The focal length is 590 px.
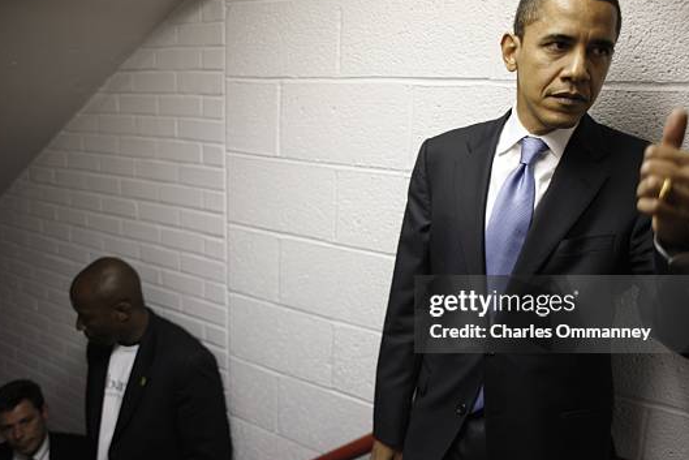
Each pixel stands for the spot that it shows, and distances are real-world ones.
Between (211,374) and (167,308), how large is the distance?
0.46m

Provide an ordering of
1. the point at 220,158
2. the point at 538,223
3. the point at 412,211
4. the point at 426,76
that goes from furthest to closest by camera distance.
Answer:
the point at 220,158, the point at 426,76, the point at 412,211, the point at 538,223

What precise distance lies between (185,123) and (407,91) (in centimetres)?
112

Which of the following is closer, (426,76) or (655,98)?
(655,98)

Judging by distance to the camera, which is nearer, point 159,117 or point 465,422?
point 465,422

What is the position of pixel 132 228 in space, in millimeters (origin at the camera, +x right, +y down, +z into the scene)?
(-1031, -7, 2842)

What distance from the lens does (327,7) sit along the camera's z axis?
6.41 feet

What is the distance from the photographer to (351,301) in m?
2.05

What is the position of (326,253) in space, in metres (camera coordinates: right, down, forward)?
(-0.07, 0.08, 2.09)

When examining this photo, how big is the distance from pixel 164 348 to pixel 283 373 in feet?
1.82

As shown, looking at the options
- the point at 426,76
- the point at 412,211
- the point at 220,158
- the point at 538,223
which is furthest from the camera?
the point at 220,158

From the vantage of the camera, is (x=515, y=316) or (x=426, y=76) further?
(x=426, y=76)

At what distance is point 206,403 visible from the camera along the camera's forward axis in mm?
2418

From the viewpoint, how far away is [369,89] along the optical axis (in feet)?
6.18

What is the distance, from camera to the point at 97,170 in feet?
9.72

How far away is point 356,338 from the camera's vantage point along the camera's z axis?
80.7 inches

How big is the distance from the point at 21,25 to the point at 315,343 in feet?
5.51

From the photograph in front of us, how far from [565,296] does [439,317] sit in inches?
12.0

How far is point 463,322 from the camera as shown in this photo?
137 cm

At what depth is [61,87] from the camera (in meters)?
2.76

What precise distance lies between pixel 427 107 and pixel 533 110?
0.56 metres

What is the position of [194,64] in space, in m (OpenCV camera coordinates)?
(-0.62, -0.68, 2.41)

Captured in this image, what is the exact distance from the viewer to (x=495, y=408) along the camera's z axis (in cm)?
126
